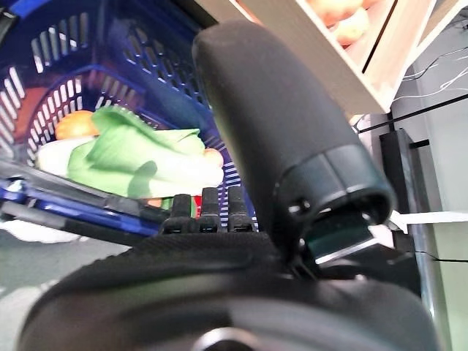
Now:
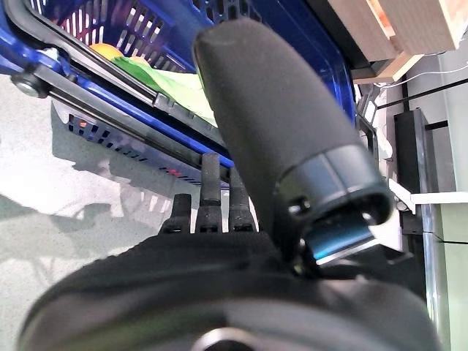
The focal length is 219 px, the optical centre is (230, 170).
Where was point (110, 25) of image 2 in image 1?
[87, 91]
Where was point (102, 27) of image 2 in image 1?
[79, 97]
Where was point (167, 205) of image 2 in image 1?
hidden
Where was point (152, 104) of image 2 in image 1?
[98, 201]
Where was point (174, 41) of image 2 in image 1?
[147, 103]
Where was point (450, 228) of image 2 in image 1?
[444, 246]
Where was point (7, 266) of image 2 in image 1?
out of view
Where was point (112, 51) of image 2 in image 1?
[90, 115]
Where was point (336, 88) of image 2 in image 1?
hidden
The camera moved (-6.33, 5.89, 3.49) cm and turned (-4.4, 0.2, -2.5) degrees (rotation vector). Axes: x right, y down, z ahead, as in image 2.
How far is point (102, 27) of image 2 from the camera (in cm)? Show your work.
Match in image 1: (79, 97)
Lens distortion: small
Corrected for the turn = (79, 97) rotated by (4.4, -0.2, 2.5) degrees = (77, 71)
Disparity in y = 71 - 27 = 44 px
Pixels from centre = 71 - 170 = -99 px
Depth = (focal length · move down - pixels from centre · move ahead) / disparity = (219 · 5.89 - (-99) · 3.49) / 44 = (1289.91 - (-345.51)) / 44 = 1635.42 / 44 = 37.2 cm
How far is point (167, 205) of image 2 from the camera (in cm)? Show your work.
Match in image 1: hidden, so can't triangulate
Depth ≈ 51.0 cm
